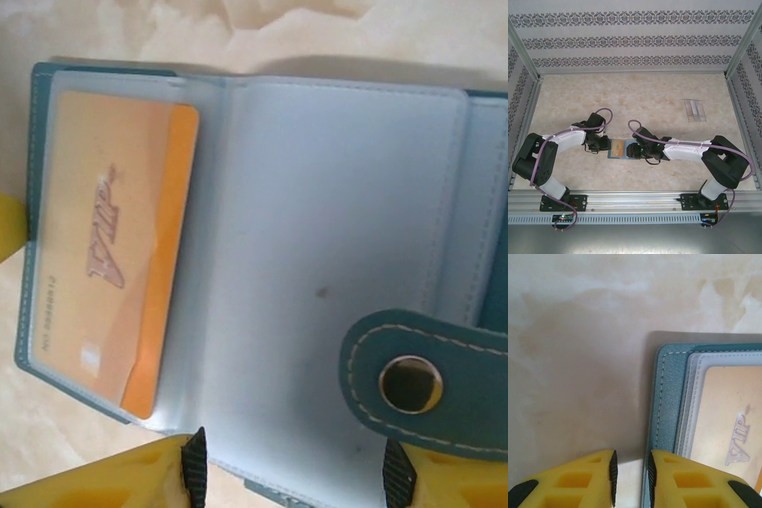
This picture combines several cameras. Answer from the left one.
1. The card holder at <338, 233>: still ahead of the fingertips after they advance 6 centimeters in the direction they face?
no
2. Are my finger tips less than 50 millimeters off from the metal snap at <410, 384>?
yes
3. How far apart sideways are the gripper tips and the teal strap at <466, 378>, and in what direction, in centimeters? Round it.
Something like 3 centimeters to the right.
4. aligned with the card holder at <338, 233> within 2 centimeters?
no
